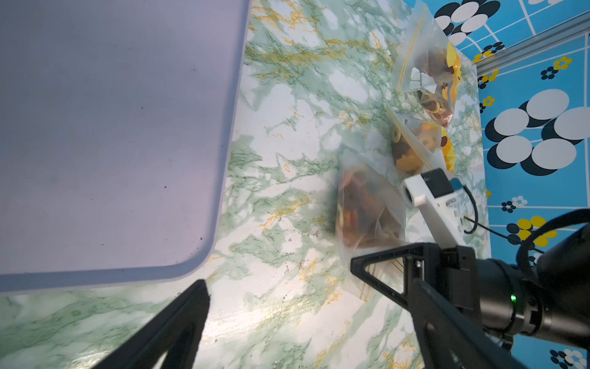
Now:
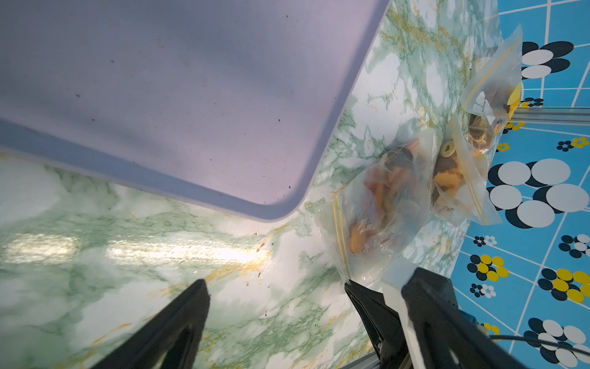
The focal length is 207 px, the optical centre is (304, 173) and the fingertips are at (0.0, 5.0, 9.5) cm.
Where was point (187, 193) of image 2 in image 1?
[85, 281]
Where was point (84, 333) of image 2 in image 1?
out of view
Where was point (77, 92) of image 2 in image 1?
out of view
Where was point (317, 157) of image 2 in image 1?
[217, 202]
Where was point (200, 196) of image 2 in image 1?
[100, 279]
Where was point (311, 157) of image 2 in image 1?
[213, 204]
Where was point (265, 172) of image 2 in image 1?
[167, 235]
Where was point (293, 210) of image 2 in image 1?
[209, 256]
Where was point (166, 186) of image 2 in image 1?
[58, 282]
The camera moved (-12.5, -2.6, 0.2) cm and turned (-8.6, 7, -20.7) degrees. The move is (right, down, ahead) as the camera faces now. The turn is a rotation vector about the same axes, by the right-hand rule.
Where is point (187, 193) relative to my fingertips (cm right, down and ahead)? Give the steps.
In image 1: (85, 281)
Lens distortion: small
With the camera's turn undone = (85, 281) rotated by (8.6, -7, 20.7) degrees = (11, 162)
Parallax in x = 11 − 187 = -176 px
Pixels from centre = 11 − 304 = -293 px
Depth = (focal length × move right − pixels from centre × move ahead) / parallax = (207 × (-12.5) − (-293) × 0.2) / (-176) = (-2587.5 − (-58.6)) / (-176) = -2528.9 / (-176) = 14.4 cm
Right of the camera = (x − centre x) × depth / focal length = (187 − 304) × 14.4 / 207 = -8.1 cm
Down from the camera = (y − centre y) × depth / focal length = (193 − 173) × 14.4 / 207 = 1.4 cm
From the fingertips = (right, down, depth) − fingertips = (-8.1, 1.4, 14.4) − (0.0, 5.0, 9.5) = (-8.1, -3.6, 4.9) cm
Between the fingers? no
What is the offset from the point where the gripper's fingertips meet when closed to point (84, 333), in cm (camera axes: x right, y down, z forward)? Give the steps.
In image 1: out of view, so can't triangulate
Depth ≈ 13.3 cm
Right of the camera ≈ -14.2 cm
Down from the camera ≈ 9.6 cm
From the fingertips = (right, down, depth) − fingertips = (-14.2, 9.6, 13.3) − (0.0, 5.0, 9.5) = (-14.2, 4.6, 3.8) cm
Between the fingers? no
